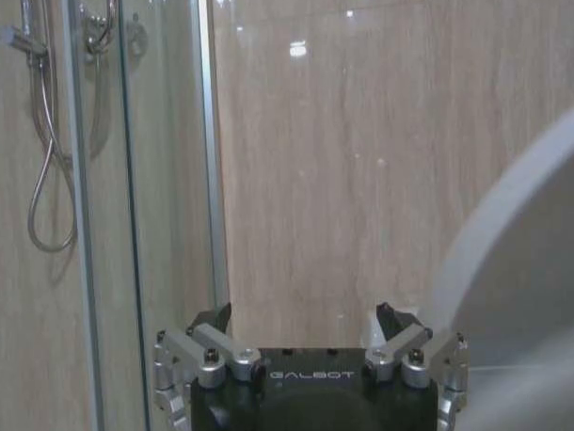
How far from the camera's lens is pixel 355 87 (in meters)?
0.87

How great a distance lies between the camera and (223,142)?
90.7 centimetres

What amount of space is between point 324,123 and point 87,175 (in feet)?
2.02

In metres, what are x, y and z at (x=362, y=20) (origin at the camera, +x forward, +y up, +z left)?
(0.860, 0.413, -0.213)

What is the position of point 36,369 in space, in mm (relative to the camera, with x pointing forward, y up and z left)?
(956, -357, 776)

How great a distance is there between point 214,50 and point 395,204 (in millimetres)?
609

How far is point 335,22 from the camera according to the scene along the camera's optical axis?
86.9cm

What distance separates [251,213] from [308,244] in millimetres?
181

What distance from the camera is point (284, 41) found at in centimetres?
89.1

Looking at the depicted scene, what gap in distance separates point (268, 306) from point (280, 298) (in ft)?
0.13

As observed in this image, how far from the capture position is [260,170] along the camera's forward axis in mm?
909

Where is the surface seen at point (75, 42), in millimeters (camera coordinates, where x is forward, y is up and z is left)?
(438, 184, 300)

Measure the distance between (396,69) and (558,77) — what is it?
16.34 inches

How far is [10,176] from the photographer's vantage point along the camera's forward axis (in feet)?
3.09

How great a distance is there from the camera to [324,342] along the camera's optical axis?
87.6cm

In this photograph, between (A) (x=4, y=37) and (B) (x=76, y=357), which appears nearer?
(A) (x=4, y=37)

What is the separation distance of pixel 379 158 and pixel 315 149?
181 millimetres

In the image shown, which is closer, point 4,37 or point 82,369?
point 4,37

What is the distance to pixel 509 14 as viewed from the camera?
817 mm

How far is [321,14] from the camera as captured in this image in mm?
871
